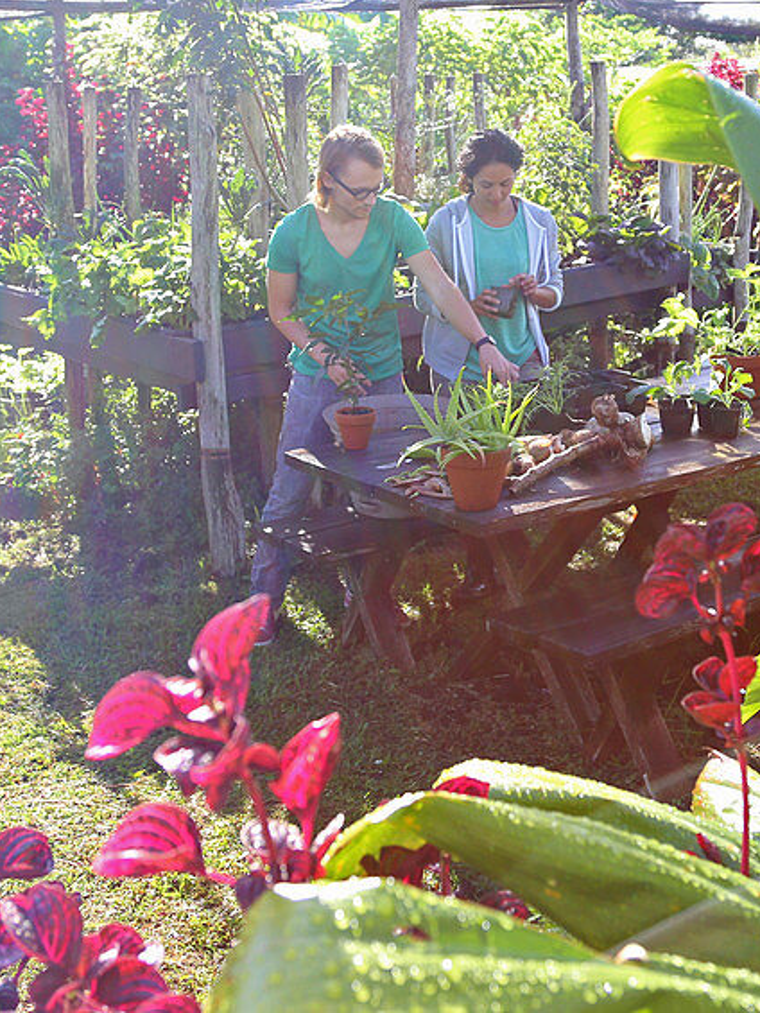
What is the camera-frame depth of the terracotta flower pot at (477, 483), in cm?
330.7
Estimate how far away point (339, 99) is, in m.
5.461
